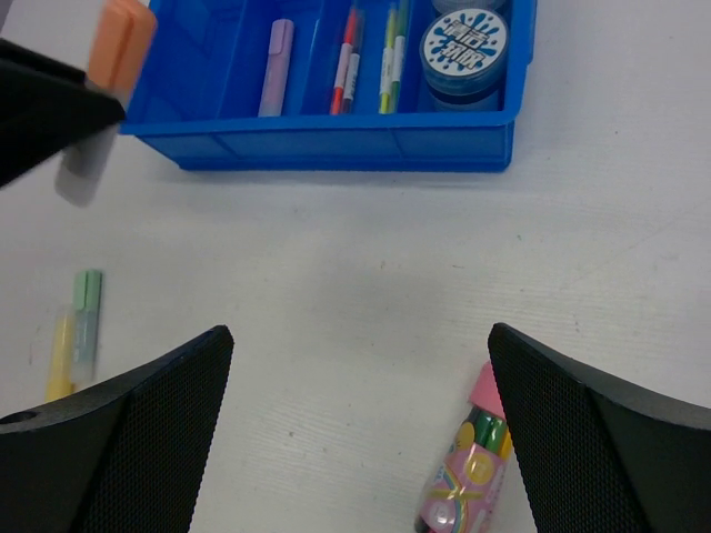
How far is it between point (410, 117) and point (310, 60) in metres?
0.146

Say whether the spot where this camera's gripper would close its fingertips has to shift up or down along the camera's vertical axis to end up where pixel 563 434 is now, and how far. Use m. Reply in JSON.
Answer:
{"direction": "down", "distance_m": 0.017}

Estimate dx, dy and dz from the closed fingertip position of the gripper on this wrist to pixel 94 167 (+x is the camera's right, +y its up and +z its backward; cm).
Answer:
(-15.4, 7.9, -10.0)

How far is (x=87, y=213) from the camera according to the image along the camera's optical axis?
1.613 ft

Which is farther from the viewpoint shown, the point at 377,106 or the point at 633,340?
the point at 377,106

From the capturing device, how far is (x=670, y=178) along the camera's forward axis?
0.320 metres

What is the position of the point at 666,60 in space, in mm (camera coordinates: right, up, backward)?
(238, 168, -341)

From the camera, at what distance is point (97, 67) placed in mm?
213

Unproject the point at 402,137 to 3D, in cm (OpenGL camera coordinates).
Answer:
(2.9, 10.3, -33.1)

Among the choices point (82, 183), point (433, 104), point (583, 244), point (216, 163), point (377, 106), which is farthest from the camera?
point (216, 163)

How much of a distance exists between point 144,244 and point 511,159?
1.213 ft

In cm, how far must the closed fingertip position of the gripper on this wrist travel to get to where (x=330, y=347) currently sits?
22.4

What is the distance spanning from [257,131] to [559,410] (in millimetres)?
313

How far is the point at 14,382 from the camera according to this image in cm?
46.4

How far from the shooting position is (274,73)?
1.410ft

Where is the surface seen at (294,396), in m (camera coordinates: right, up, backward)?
(-0.058, -0.104, -0.366)

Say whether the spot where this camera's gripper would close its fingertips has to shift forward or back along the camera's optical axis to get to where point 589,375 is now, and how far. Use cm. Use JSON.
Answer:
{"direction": "back", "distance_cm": 5.4}

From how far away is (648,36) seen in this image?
34.9cm

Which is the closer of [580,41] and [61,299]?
[580,41]

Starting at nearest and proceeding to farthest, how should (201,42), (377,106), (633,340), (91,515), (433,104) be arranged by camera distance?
1. (91,515)
2. (633,340)
3. (433,104)
4. (377,106)
5. (201,42)

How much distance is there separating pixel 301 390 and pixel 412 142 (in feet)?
0.723

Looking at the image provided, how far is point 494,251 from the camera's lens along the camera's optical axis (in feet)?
1.134

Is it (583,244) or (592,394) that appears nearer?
(592,394)

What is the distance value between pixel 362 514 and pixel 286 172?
1.001ft

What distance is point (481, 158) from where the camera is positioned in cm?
34.5

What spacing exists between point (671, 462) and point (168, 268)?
44.9 centimetres

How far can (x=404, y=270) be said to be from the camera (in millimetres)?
364
